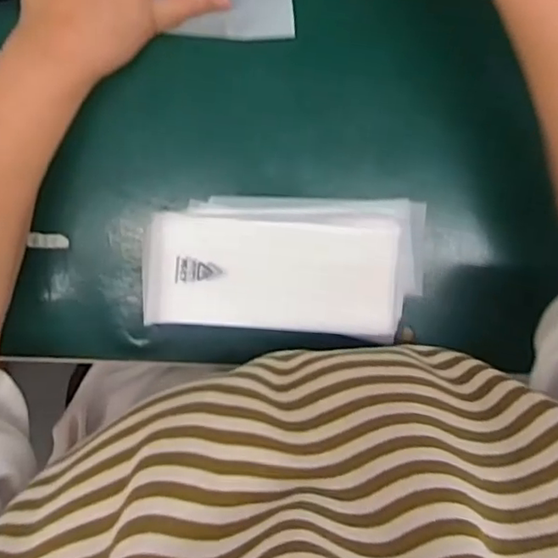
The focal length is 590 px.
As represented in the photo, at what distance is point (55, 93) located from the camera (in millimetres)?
364

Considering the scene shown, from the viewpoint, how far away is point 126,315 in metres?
0.432

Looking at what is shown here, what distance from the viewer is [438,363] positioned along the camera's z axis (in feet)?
1.139

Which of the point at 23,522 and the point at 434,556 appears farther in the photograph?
the point at 23,522

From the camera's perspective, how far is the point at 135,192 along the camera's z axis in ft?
1.438

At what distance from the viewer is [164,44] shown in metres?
0.414

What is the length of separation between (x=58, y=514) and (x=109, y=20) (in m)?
0.286

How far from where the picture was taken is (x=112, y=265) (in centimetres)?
43.4

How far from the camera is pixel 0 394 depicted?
12.89 inches

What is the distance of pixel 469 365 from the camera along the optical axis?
33.4 cm

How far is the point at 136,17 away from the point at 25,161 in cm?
11.7

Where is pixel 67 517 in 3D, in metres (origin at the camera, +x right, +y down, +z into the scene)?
(-0.091, 0.103, 0.257)

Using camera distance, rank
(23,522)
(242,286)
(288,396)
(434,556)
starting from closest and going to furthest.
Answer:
(434,556), (23,522), (288,396), (242,286)

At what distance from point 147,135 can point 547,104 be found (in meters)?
0.269

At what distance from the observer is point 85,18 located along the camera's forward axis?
36.4 cm

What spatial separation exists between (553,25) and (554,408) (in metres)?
0.204

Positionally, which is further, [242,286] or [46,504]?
[242,286]

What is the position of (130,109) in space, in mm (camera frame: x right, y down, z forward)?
(-107, -122, 423)

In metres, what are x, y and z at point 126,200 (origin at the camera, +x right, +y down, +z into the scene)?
(-0.113, -0.058, 0.436)

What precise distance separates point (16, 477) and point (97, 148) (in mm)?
226

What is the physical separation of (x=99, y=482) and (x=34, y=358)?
0.183m

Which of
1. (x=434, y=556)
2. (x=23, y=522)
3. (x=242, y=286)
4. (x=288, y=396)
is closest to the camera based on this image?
(x=434, y=556)

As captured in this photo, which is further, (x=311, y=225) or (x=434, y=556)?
(x=311, y=225)
